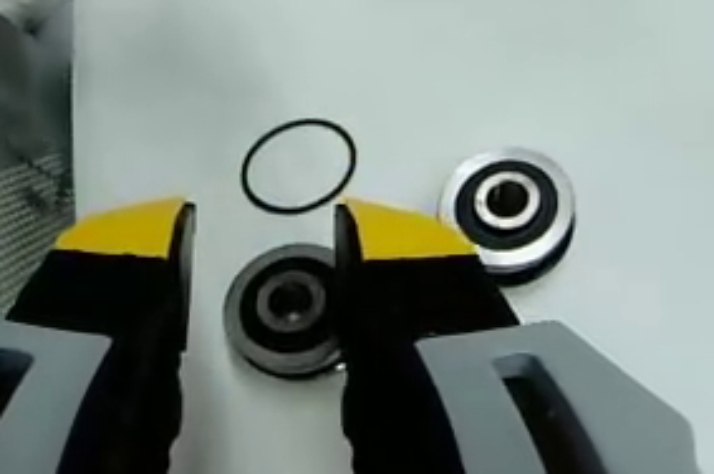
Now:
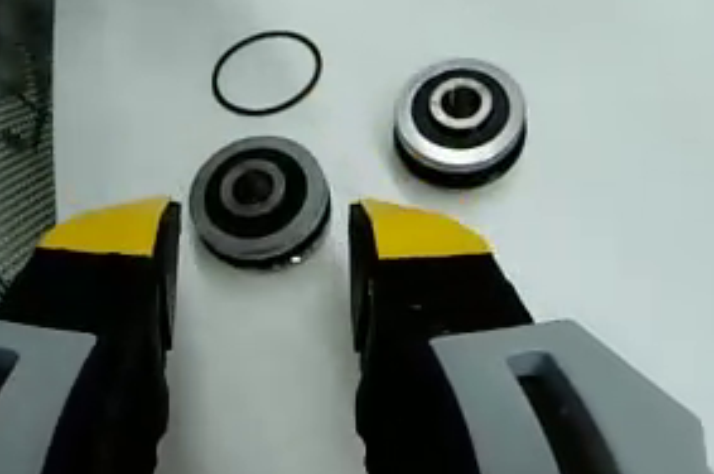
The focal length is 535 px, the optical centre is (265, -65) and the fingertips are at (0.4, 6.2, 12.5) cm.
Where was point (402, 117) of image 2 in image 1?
[444, 217]
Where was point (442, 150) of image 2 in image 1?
[490, 251]
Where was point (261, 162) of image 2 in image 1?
[297, 273]
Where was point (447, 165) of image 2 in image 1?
[495, 266]
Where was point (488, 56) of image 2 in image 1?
[529, 142]
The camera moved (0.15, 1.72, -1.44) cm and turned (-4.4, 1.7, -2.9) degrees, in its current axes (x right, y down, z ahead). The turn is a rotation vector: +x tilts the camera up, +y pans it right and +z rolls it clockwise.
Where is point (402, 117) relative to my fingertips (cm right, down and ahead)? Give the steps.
In image 1: (444, 217)
Lens distortion: too large to triangulate
Depth by eye ≈ 15.5 cm
Right of the camera ≈ 4.2 cm
Down from the camera ≈ 5.6 cm
Offset = (right, down, depth) − fingertips = (4.2, 5.6, 15.5) − (0.4, 6.2, 12.5) = (3.8, -0.6, 3.0) cm
If I closed now, would that point be between the fingertips? no
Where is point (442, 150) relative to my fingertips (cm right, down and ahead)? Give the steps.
In image 1: (490, 251)
Lens distortion: too large to triangulate
Depth by eye ≈ 14.1 cm
Right of the camera ≈ 5.2 cm
Down from the camera ≈ 6.2 cm
Offset = (right, down, depth) − fingertips = (5.2, 6.2, 14.1) − (0.4, 6.2, 12.5) = (4.8, 0.0, 1.6) cm
If I closed now, would that point be between the fingertips? no
